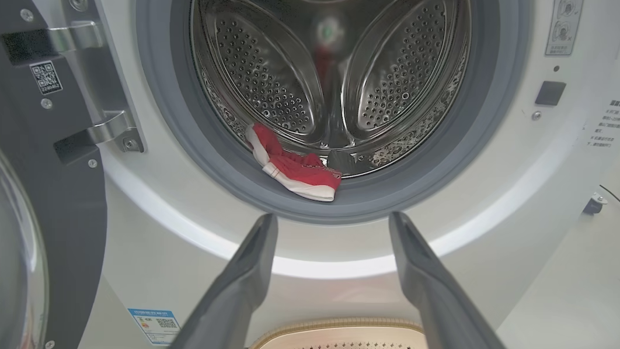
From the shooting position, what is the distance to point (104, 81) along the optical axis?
0.249 metres

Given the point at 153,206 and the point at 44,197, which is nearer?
the point at 44,197

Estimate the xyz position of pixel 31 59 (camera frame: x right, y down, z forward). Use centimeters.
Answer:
(-19.3, -8.0, 20.2)

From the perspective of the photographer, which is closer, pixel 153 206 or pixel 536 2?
pixel 536 2

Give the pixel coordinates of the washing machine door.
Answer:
[42,199]

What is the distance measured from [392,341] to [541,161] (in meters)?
0.309

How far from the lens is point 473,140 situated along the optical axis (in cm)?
26.7

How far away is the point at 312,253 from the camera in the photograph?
1.143ft

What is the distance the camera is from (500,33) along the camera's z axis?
0.692 feet

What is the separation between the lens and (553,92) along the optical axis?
0.777 feet

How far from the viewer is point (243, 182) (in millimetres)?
298

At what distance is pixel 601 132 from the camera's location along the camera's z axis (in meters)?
0.240

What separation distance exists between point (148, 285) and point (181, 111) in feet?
0.805

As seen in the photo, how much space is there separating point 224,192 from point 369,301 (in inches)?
9.84

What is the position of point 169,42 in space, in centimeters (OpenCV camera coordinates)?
(-11.5, -10.7, 24.3)

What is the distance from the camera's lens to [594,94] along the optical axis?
0.221m

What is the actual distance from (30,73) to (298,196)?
0.750 ft
